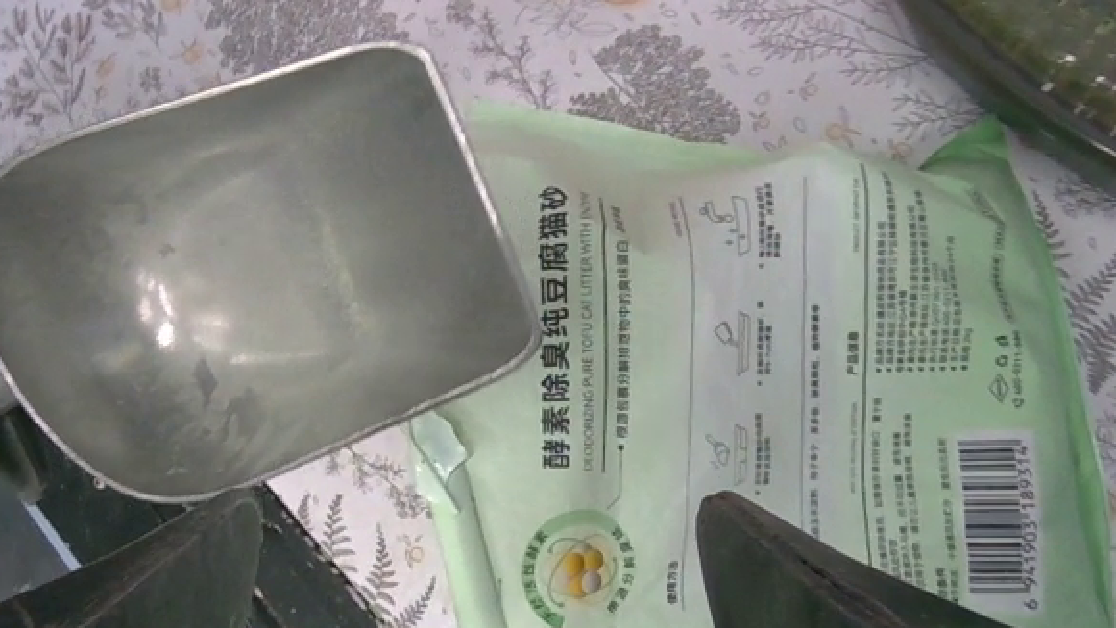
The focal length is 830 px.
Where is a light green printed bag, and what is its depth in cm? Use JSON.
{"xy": [805, 356], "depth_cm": 33.5}
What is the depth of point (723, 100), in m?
0.439
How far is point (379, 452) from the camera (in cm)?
46.3
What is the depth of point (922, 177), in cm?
34.0
